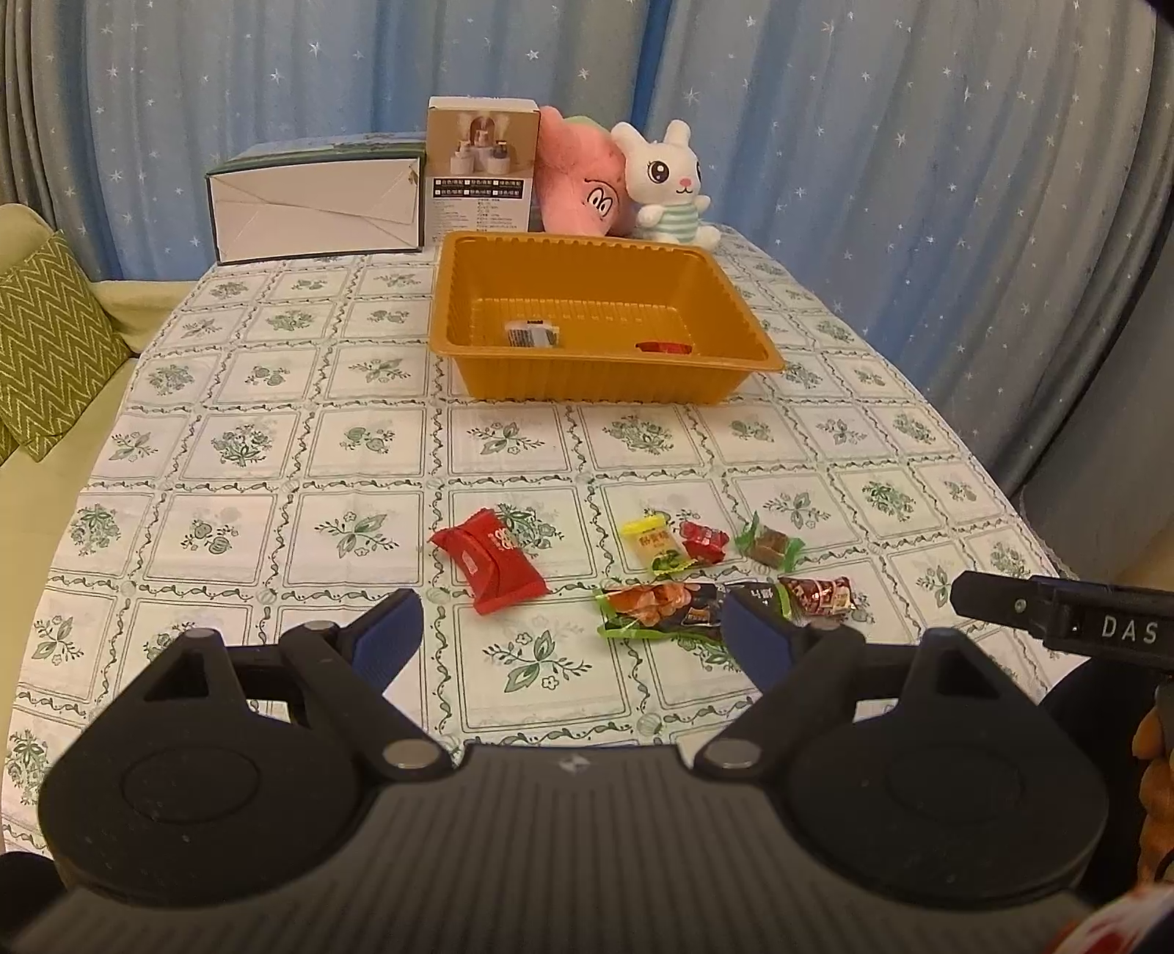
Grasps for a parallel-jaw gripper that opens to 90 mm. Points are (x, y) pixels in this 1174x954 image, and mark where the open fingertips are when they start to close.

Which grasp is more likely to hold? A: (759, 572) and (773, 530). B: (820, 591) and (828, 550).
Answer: A

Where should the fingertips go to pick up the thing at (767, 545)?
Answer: [[758, 586], [773, 518]]

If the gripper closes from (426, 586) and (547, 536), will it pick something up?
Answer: Yes

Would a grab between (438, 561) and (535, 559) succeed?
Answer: No

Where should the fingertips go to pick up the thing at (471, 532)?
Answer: [[445, 582], [526, 540]]

